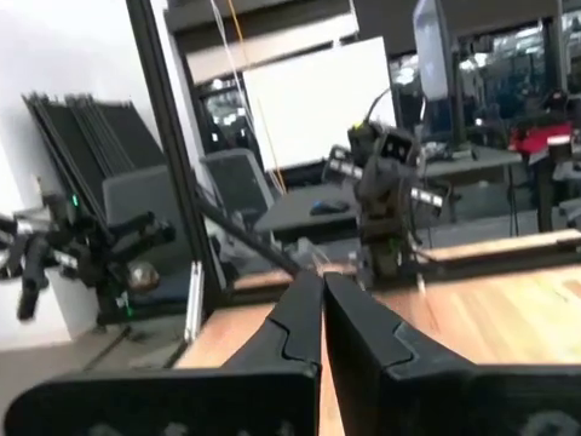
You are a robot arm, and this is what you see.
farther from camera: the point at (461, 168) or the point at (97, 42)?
the point at (97, 42)
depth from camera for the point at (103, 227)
about 84.0 cm
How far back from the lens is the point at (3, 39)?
about 261.7 cm
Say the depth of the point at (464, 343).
about 53.3 cm
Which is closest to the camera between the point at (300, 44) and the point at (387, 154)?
the point at (387, 154)
